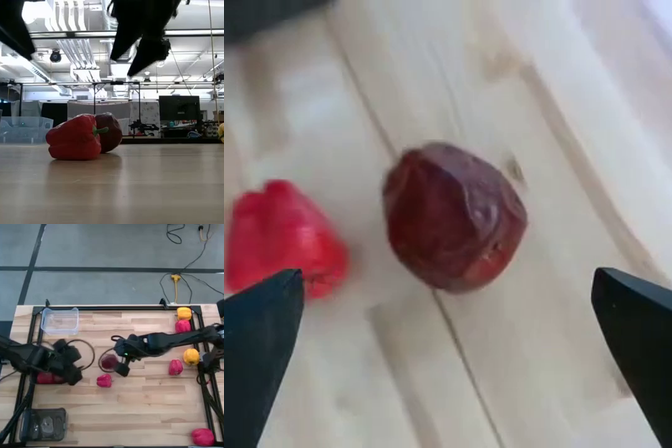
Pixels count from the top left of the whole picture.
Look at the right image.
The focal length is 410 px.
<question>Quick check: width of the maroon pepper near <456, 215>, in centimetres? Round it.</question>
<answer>approximately 8 cm</answer>
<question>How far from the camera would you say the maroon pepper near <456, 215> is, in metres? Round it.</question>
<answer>approximately 0.20 m</answer>
